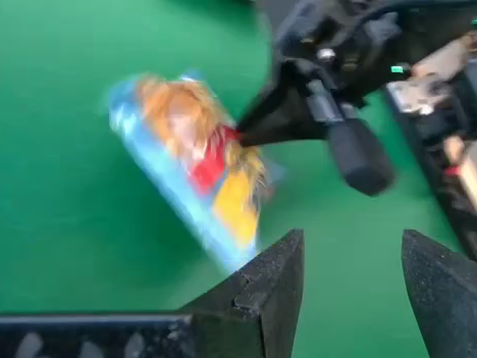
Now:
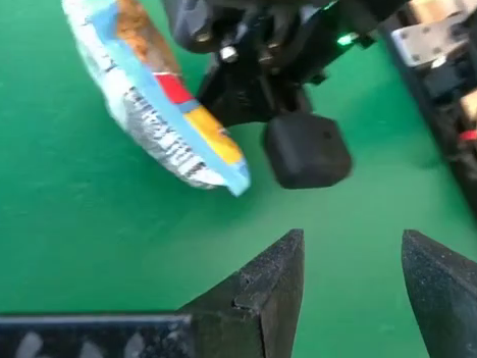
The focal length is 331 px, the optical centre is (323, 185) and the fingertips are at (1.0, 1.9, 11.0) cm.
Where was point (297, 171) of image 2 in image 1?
[352, 172]
